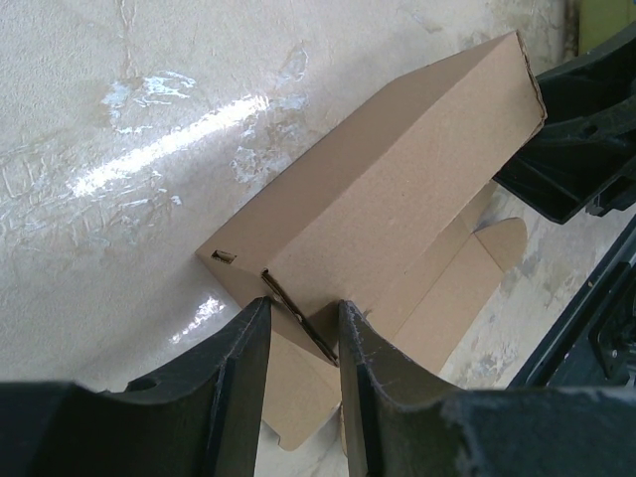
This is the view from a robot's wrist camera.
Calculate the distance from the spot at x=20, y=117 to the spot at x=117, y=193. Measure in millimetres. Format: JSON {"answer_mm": 48}
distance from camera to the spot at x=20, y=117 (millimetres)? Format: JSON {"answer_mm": 165}
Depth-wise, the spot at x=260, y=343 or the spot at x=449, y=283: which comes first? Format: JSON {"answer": "spot at x=260, y=343"}
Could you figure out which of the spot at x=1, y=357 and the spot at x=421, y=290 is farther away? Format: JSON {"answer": "spot at x=421, y=290"}
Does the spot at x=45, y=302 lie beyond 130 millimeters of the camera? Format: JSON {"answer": true}
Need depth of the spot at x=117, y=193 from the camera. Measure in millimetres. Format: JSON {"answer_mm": 186}
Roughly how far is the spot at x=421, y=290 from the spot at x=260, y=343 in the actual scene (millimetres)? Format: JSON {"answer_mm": 195}
